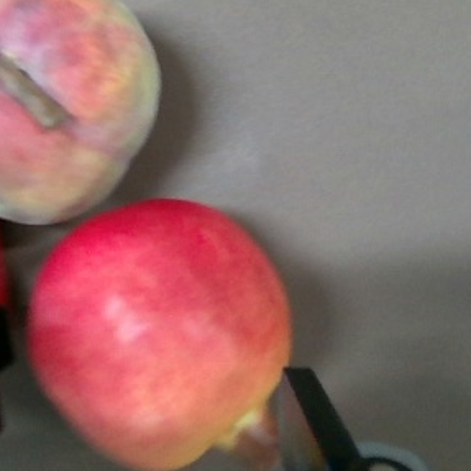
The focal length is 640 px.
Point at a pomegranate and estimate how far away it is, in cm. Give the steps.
Position in the image: (158, 333)
Opposite edges: (57, 409), (256, 243)
Span in the image = sqrt((256 - 57)**2 + (409 - 243)**2) = 259 px
Physical span ~ 7.4 cm
Depth = focal length * physical span / span in the image = 640 * 7.4 / 259 = 18.3 cm
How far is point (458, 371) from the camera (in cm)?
21.0
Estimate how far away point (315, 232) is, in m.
0.225
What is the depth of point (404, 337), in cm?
21.5
